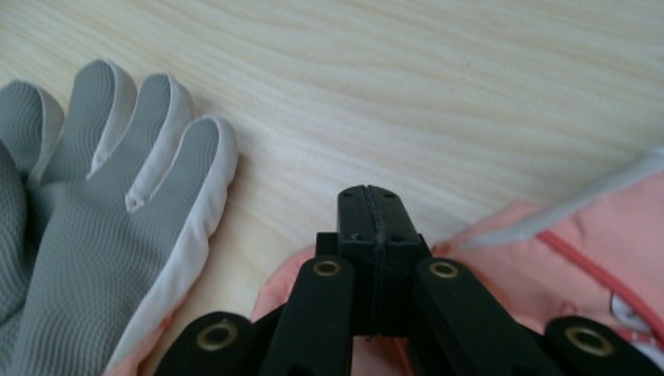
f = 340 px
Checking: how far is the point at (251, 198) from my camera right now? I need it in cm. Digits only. 16.0
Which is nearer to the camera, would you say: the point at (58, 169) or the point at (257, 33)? point at (58, 169)
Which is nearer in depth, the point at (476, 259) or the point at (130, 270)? point at (476, 259)
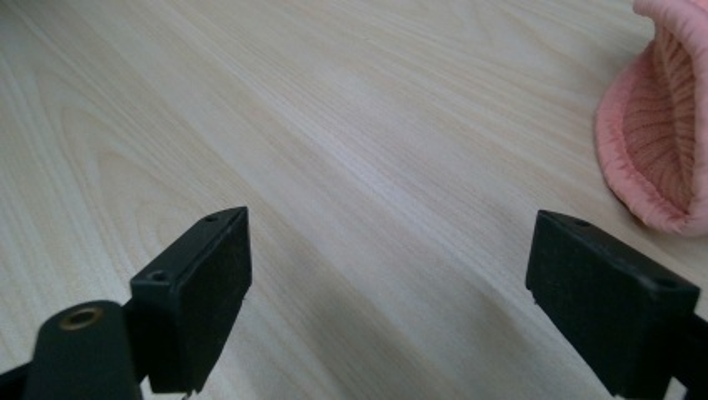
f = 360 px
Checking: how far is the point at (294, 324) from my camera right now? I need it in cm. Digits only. 11.9
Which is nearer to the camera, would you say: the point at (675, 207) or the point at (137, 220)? point at (675, 207)
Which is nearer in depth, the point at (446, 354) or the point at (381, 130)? point at (446, 354)
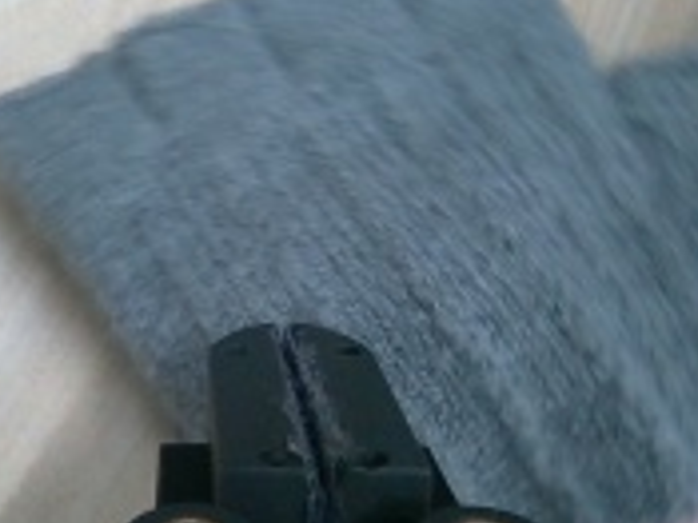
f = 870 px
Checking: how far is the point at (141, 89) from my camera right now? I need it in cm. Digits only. 14.1
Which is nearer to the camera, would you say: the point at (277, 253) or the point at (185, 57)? point at (277, 253)
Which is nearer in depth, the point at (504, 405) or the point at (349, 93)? point at (504, 405)
